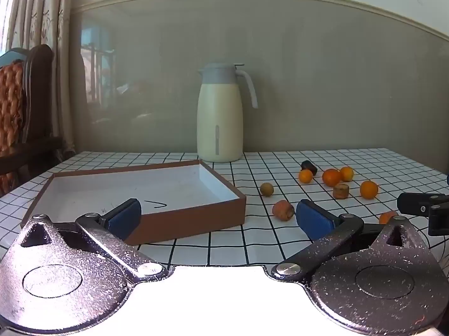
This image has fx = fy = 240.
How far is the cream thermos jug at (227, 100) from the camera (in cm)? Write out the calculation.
Real span ≈ 27.0 cm
Edges: (226, 162), (228, 63)
Apparent span = √((228 − 226)² + (162 − 63)²) = 99 px
Distance from the camera = focal length × real span ÷ apparent span = 240 × 27.0 ÷ 99 = 65.5 cm
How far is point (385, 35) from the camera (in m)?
0.697
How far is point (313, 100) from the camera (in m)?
0.755
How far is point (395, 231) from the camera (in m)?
0.071
